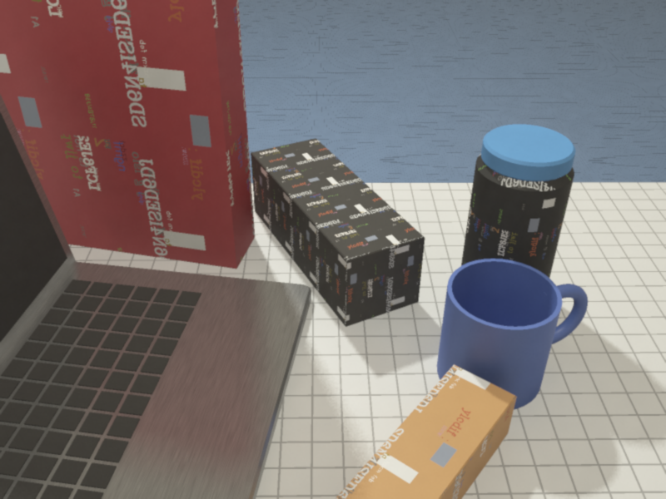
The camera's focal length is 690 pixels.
How far does the box at (337, 230) lie from the point of view of this shot? (Unit: centimetres) Reply in plain English. 53.9 cm, roughly.
Which is further off, the jar at (519, 196) or point (46, 219)? Reply in plain English. The farther one is point (46, 219).
The mug at (505, 305) nearer to the lens than point (4, 451)? Yes or no? no
Of point (355, 116) and point (74, 274), which sits deeper in the scene? Reply in plain English. That's point (355, 116).
How far away from the viewer does point (92, 5) sit? (Unit: centimetres) Reply in plain English. Depth: 49.5 cm.
